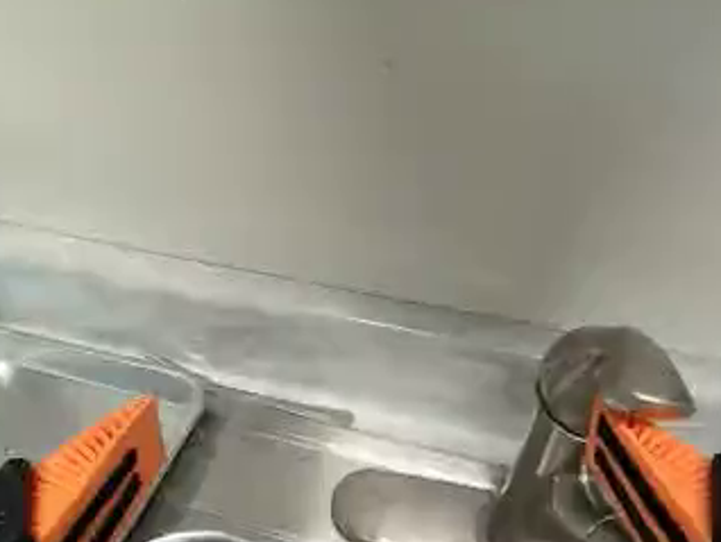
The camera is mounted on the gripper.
Quick one: the faucet at (529, 502) or the point at (481, 459), which is farther out from the camera?
A) the faucet at (529, 502)
B) the point at (481, 459)
B) the point at (481, 459)
Now determine: the point at (214, 148) or the point at (193, 447), which is farther from the camera?
A) the point at (214, 148)
B) the point at (193, 447)
B) the point at (193, 447)
If you measured from the camera, how much farther would the point at (588, 318) be than the point at (692, 187)?
A) 0.072 metres
B) 0.127 metres
A) 0.072 metres
